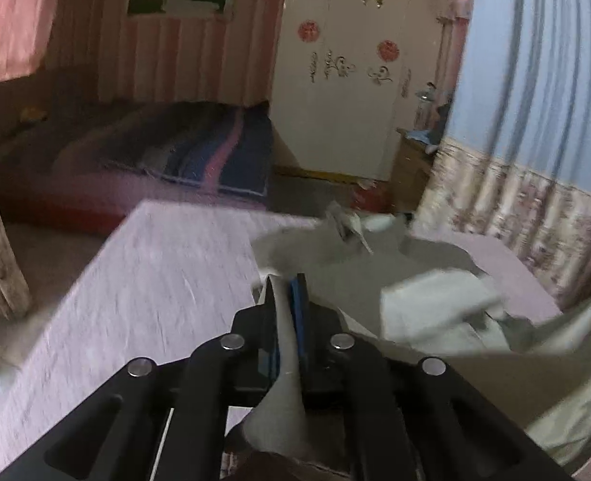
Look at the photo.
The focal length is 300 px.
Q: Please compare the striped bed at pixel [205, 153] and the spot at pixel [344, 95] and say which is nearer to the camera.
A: The striped bed.
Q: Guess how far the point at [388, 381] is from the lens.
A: 0.2ft.
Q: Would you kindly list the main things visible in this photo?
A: Gripper, fabric, pale table-like surface, bed, curtains, white door or cabinet panel
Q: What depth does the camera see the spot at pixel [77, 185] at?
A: 4.4ft.
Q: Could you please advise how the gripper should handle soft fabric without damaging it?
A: Pinch gently and lift slowly
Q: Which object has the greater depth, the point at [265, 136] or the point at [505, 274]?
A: The point at [265, 136].
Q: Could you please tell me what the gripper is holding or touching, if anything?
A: A greyish piece of fabric
